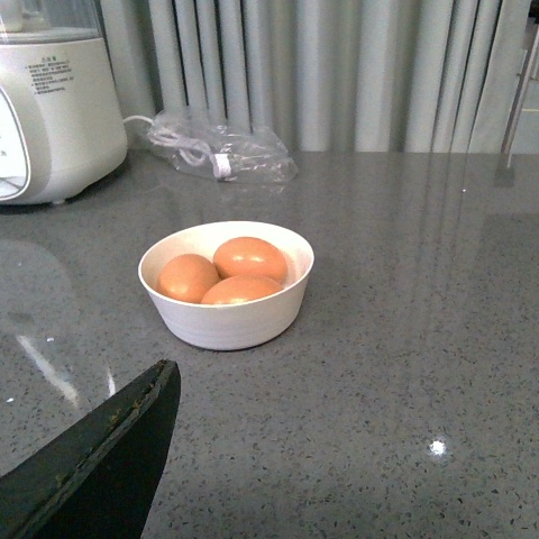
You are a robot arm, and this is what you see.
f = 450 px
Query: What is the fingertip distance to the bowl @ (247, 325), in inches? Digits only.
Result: 7.1
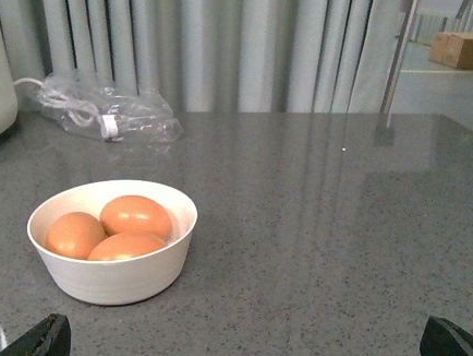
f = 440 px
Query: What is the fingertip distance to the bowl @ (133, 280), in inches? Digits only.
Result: 7.1
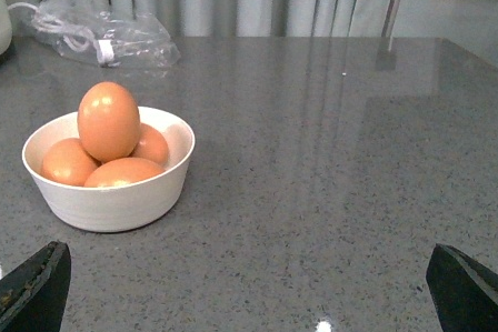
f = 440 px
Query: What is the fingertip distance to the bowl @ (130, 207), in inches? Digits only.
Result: 7.2
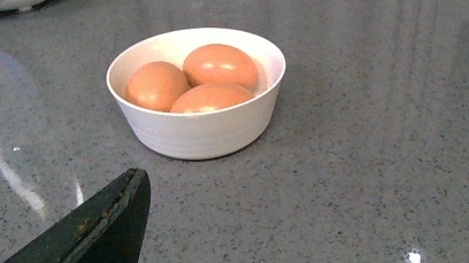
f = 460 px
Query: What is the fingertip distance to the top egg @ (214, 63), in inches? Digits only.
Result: 9.4
